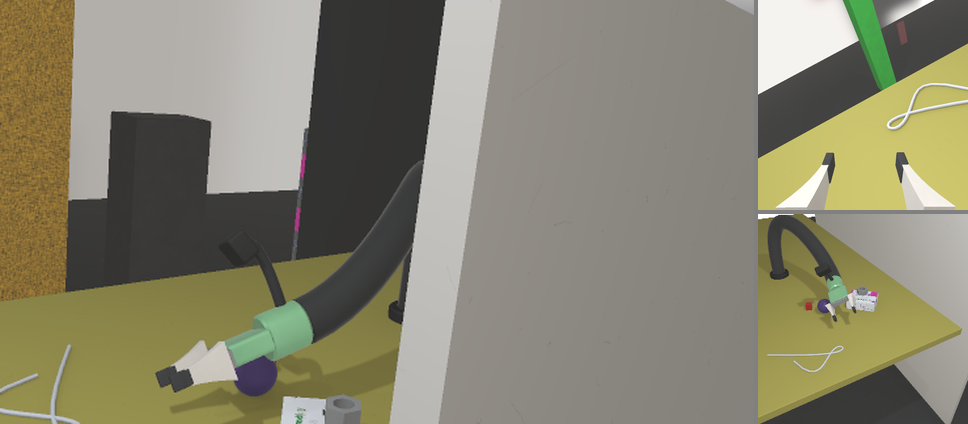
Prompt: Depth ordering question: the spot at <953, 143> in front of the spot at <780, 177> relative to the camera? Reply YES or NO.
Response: YES.

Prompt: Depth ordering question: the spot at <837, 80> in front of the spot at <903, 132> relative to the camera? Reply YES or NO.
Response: NO.

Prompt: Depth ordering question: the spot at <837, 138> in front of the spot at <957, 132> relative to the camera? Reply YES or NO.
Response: NO.

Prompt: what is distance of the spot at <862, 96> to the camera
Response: 178.8 centimetres.

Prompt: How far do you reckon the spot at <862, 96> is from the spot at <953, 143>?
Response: 162.0 centimetres.

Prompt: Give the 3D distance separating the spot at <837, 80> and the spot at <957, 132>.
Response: 246.0 centimetres.

